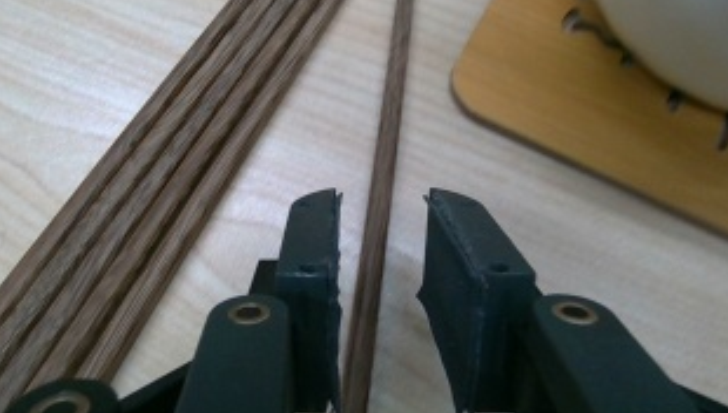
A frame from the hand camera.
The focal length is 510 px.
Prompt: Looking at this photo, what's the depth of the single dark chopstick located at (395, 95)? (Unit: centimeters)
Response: roughly 14.4 cm

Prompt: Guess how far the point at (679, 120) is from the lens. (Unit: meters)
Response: roughly 0.142 m

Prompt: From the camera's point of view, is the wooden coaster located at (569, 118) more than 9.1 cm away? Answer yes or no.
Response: yes

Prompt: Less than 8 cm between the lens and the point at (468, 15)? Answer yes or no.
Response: no

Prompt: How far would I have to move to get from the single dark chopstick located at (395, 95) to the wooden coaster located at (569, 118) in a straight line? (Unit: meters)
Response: roughly 0.048 m

